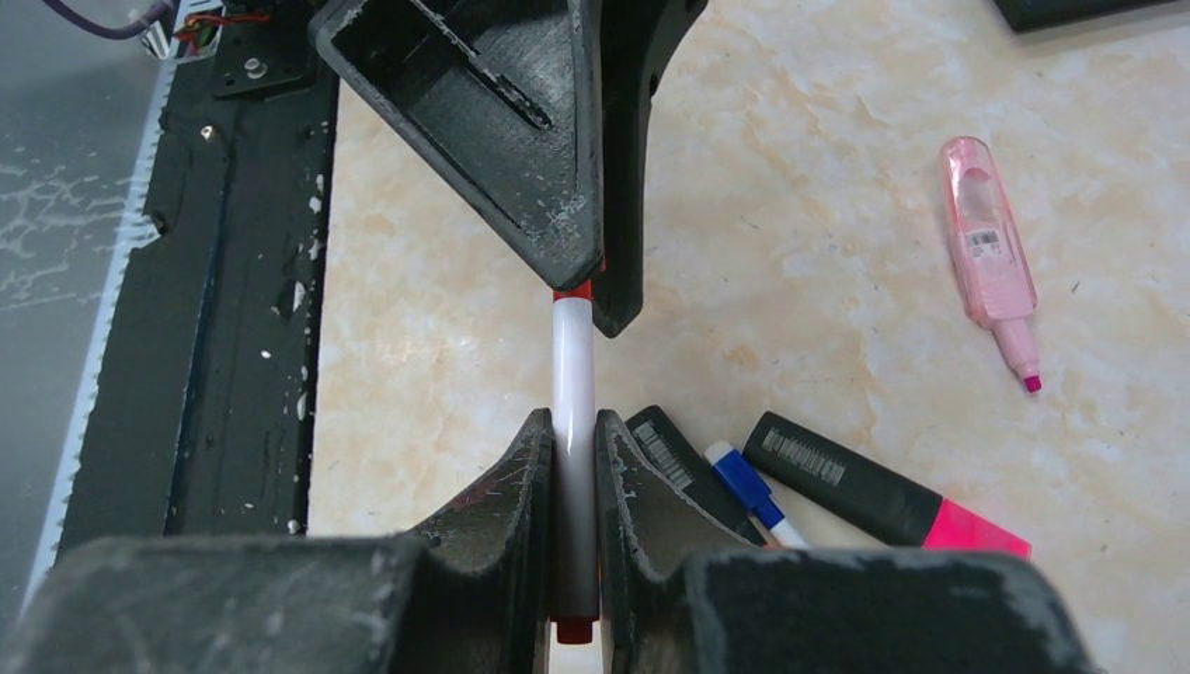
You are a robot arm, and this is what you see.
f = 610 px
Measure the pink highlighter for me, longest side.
11.7 centimeters
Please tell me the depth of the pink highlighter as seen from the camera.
26.6 centimeters
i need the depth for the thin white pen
13.4 centimeters
